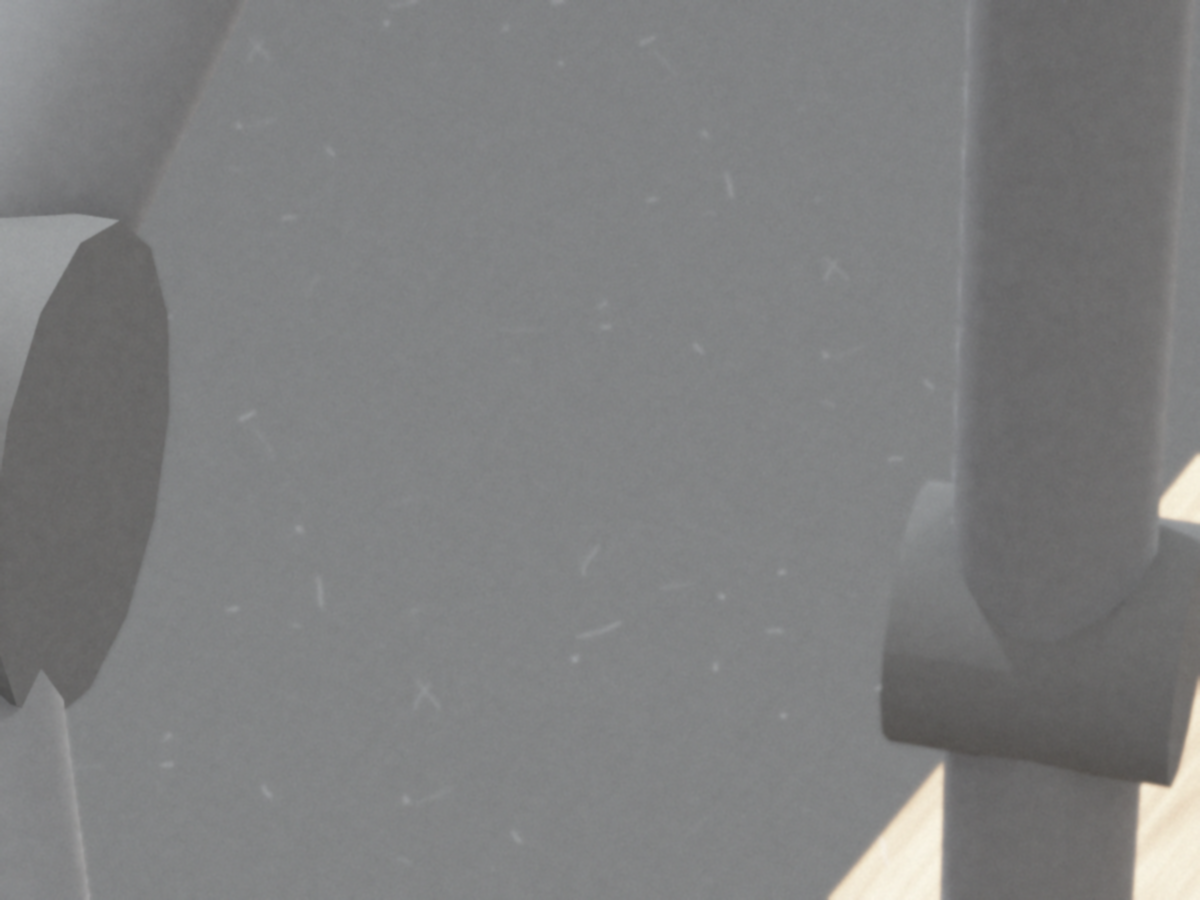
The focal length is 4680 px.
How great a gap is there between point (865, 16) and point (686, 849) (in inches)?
26.94

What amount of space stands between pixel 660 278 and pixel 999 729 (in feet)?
5.518

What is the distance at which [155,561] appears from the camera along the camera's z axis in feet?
7.918

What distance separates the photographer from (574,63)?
2727 mm

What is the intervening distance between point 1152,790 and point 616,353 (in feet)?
4.753

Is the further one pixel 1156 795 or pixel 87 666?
pixel 1156 795

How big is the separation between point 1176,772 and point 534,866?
1.341 m

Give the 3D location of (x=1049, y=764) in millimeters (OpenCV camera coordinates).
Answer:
(87, 61, 910)

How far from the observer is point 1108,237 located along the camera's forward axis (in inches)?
32.62

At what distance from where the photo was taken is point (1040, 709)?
0.894 meters

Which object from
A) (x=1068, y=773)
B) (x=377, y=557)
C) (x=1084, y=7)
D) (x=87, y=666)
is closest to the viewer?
(x=87, y=666)

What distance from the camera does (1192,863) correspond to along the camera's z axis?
1072 millimetres

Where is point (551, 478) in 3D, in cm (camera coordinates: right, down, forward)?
(-2.5, 1.5, 245.3)

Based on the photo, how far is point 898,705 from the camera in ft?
2.962

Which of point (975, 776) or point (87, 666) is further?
point (975, 776)

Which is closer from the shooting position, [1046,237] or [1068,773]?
[1046,237]

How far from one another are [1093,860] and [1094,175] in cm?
17.3

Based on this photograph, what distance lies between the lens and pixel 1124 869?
3.096 feet

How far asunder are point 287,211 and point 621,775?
0.488 meters

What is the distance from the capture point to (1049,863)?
0.930 metres

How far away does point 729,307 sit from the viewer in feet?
8.381

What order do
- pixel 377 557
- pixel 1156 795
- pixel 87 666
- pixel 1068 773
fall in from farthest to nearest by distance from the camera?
pixel 377 557, pixel 1156 795, pixel 1068 773, pixel 87 666

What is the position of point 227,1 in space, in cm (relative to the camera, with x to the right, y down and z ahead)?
(-3.9, -4.7, 49.6)
